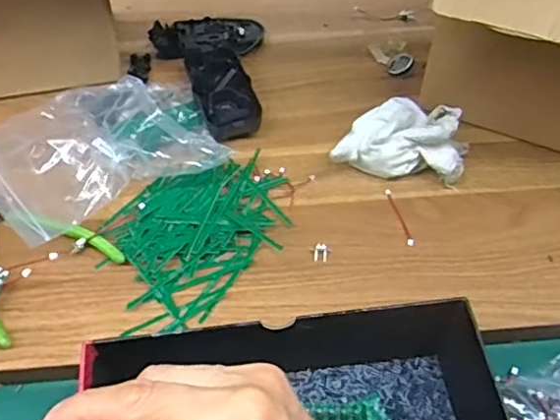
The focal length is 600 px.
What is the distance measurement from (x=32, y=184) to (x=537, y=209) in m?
0.422

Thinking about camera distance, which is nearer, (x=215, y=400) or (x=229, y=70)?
(x=215, y=400)

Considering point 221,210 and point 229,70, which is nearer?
point 221,210

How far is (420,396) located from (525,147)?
0.254m

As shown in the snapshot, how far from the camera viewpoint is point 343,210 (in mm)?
495

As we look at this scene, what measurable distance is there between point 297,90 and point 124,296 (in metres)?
0.266

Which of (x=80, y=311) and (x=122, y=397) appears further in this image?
(x=80, y=311)

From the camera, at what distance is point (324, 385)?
42.0cm

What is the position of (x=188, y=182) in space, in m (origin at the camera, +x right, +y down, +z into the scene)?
(-0.077, -0.023, 0.501)

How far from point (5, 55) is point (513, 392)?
50.4 cm

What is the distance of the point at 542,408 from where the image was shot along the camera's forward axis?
411 mm

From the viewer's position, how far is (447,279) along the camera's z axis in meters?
0.454

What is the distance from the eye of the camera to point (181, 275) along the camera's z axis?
0.449 meters

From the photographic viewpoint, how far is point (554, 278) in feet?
1.504

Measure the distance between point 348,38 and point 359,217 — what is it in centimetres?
23.5

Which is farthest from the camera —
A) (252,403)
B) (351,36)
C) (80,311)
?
(351,36)

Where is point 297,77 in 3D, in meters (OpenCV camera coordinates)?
(0.017, -0.133, 0.600)

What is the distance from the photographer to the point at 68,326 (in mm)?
427

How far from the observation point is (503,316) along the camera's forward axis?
441 mm

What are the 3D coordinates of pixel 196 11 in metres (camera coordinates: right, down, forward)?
(-0.093, -0.223, 0.671)

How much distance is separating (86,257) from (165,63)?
238mm

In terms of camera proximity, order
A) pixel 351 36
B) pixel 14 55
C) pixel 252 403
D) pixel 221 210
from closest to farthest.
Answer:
1. pixel 252 403
2. pixel 221 210
3. pixel 14 55
4. pixel 351 36

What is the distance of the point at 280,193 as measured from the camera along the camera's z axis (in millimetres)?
503
